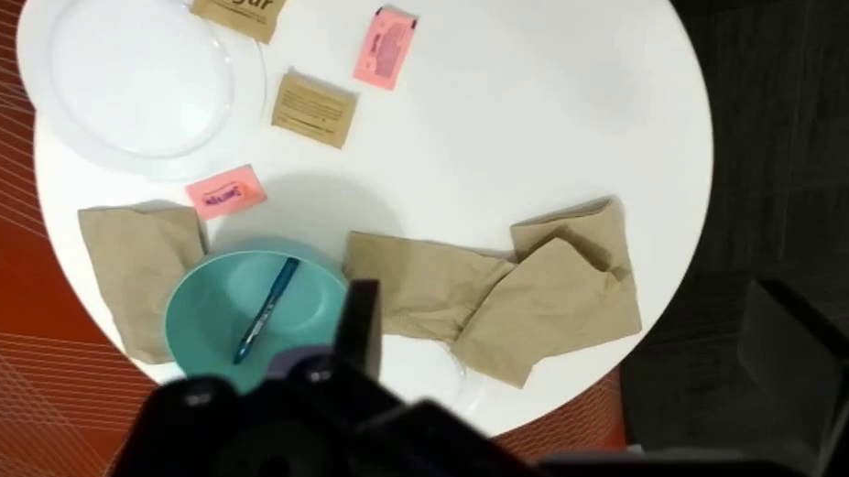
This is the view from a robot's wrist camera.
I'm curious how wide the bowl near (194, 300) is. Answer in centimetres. Best guess: 16.5 centimetres.
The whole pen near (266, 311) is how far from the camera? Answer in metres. Depth: 0.635 metres.
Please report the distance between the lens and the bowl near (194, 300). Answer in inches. The camera is 23.8 inches from the bowl near (194, 300).
